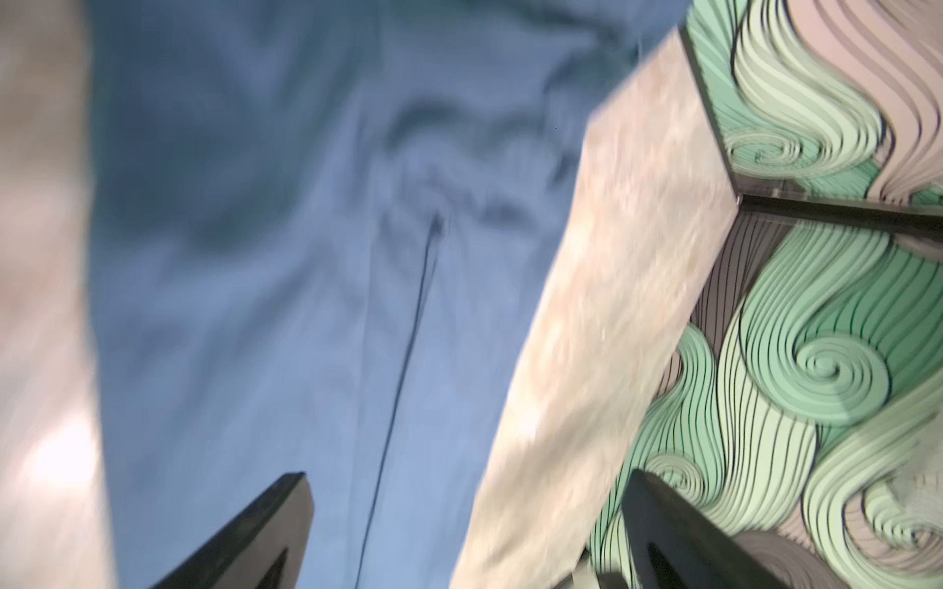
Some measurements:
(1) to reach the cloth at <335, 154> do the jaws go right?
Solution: no
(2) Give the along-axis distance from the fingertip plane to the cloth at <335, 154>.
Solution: approx. 8.5 centimetres
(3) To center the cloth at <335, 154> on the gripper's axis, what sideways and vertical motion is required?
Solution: left 5.4 centimetres, up 7.6 centimetres
